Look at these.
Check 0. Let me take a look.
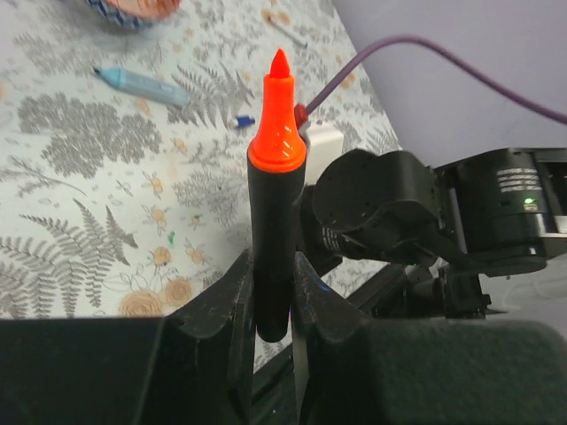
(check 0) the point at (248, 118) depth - 47 cm.
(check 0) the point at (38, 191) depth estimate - 30 cm.
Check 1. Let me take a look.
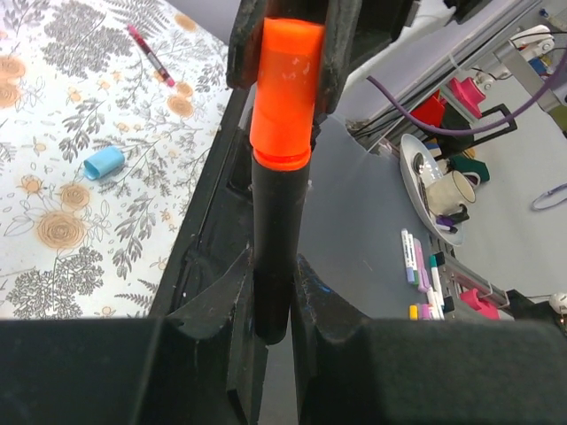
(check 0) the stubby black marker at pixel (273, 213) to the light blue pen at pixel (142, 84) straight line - 35 cm.
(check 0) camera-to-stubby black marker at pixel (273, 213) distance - 10 cm.
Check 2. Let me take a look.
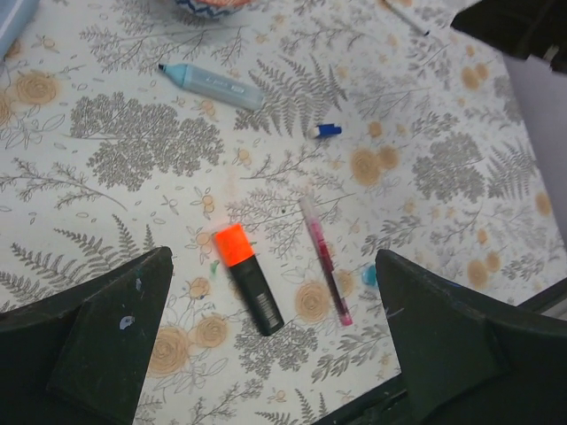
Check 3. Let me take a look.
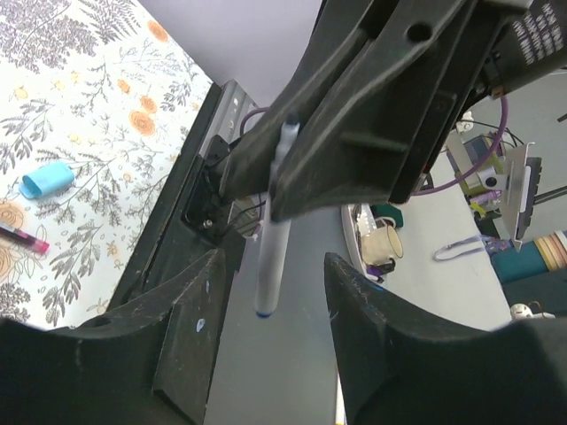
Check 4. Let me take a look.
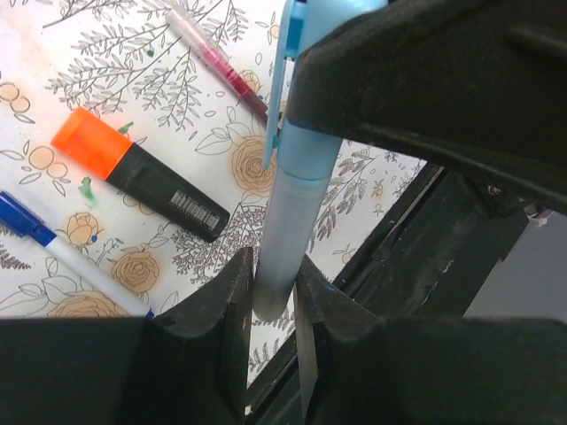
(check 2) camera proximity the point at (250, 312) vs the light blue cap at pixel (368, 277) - The point at (250, 312).
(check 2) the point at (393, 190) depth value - 43 cm.
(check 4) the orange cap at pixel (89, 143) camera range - 18 cm.
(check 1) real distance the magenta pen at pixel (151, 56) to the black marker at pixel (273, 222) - 52 cm.
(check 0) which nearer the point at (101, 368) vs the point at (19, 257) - The point at (101, 368).
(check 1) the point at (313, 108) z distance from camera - 9 cm.
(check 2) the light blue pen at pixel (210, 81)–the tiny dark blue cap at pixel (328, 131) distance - 14 cm.
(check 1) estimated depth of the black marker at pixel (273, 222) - 10 cm.
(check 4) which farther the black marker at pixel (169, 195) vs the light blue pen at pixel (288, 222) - The black marker.
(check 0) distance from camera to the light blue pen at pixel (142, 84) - 38 cm.
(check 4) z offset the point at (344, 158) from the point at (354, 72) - 22 cm.
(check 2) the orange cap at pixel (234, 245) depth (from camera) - 31 cm.
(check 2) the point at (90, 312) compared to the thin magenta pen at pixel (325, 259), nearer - The point at (90, 312).
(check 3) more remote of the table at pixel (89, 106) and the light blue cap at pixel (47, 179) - The table.
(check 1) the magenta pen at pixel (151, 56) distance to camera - 52 cm.
